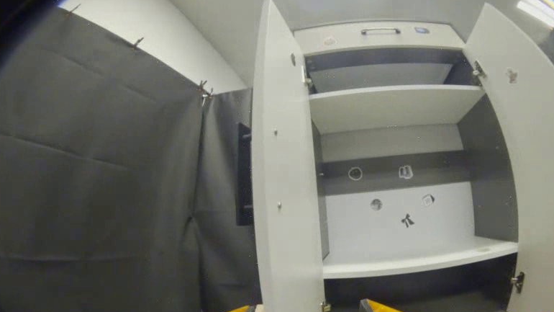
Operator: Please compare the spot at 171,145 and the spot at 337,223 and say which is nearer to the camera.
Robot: The spot at 337,223
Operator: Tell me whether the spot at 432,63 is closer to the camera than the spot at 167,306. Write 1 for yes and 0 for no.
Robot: 1
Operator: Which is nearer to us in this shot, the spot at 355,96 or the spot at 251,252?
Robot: The spot at 355,96
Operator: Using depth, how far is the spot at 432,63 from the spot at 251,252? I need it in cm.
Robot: Approximately 117.1 centimeters
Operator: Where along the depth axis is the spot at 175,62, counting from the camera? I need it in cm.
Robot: Approximately 184.6 centimeters
